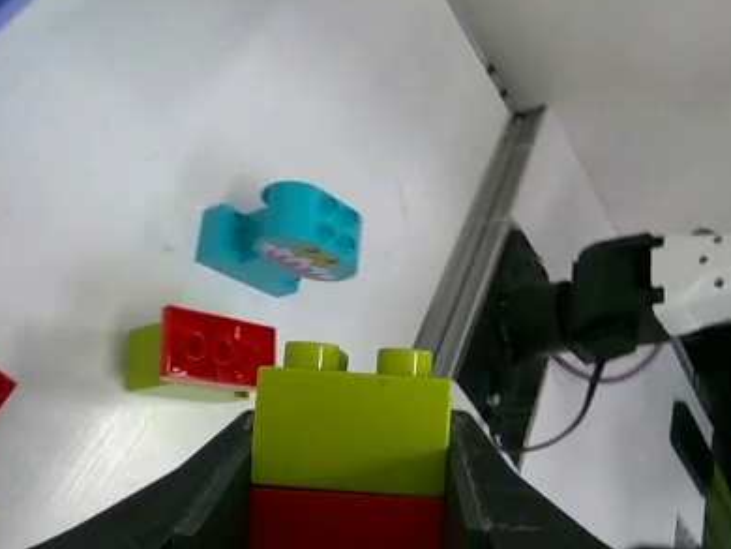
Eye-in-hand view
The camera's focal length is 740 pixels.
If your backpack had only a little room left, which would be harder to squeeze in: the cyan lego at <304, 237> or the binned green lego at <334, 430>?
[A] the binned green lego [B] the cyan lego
B
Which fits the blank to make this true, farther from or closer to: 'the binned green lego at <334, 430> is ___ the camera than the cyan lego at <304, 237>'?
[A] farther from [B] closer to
B
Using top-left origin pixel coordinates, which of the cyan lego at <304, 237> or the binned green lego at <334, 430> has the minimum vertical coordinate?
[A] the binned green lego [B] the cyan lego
B
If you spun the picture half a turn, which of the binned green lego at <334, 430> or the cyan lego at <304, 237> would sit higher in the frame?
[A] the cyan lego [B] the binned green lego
B
